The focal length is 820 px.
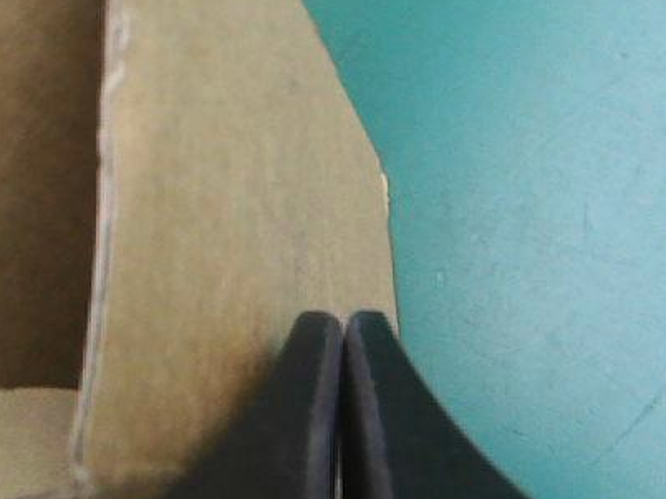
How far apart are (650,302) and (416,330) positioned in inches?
2.68

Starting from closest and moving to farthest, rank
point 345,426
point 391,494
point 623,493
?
1. point 391,494
2. point 345,426
3. point 623,493

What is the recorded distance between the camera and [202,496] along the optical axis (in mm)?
76

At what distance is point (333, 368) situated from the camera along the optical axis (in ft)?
0.33

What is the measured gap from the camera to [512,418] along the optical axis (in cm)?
24.3

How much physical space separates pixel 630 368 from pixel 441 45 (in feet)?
0.39

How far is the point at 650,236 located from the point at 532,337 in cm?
4.6

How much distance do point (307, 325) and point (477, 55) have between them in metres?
0.18

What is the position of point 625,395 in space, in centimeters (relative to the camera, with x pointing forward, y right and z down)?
(23.7, 8.2, 4.0)

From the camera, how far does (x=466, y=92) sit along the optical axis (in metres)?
0.27

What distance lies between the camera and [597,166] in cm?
25.2

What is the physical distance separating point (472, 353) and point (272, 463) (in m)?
0.17

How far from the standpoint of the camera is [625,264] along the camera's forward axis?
244 mm

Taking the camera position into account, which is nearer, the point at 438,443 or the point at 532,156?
the point at 438,443

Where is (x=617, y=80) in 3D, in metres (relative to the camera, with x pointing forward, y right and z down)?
(0.255, 0.090, -0.053)

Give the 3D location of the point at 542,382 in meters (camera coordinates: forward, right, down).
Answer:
(0.243, 0.060, 0.038)

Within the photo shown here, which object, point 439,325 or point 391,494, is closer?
point 391,494

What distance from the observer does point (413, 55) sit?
10.76 inches

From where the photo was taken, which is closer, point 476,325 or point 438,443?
point 438,443

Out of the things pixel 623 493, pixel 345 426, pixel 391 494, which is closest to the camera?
pixel 391 494

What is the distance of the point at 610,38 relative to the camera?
0.848ft

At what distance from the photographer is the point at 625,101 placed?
25.4 centimetres
